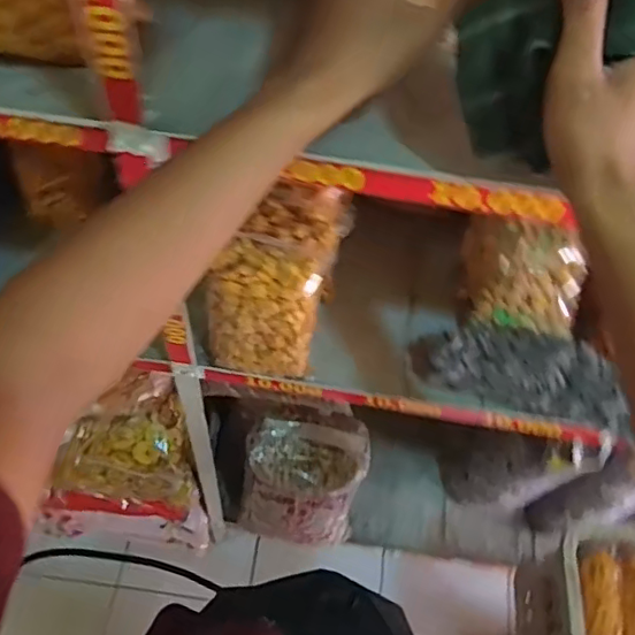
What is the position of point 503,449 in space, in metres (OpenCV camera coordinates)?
(0.330, 0.234, 1.141)

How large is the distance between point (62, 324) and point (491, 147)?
0.907ft

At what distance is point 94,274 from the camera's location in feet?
1.119

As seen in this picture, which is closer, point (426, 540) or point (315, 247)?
point (315, 247)

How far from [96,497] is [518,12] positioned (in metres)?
1.088

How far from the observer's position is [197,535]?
122.0cm

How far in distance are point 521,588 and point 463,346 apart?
50.0 centimetres

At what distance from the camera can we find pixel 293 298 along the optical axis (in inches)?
24.69

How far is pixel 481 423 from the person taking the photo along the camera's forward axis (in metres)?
0.750

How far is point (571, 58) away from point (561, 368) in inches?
17.63

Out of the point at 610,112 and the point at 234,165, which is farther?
the point at 234,165

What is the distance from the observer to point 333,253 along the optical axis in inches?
28.12

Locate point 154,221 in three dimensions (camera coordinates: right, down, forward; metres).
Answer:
(-0.090, -0.053, 0.356)

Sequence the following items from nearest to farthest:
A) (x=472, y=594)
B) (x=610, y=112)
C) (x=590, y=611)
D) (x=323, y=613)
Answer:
(x=610, y=112)
(x=323, y=613)
(x=590, y=611)
(x=472, y=594)

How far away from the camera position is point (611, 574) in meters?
0.802

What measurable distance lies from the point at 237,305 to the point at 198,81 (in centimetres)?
21.9

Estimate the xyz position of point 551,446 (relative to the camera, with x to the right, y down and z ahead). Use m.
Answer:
(0.358, 0.198, 0.982)

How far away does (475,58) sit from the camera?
383mm

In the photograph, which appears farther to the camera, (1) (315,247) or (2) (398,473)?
(2) (398,473)

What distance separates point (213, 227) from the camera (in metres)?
0.385

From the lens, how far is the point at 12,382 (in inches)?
12.79

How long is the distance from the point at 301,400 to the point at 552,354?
43.9 cm

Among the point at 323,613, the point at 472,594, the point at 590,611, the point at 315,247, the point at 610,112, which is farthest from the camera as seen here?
the point at 472,594
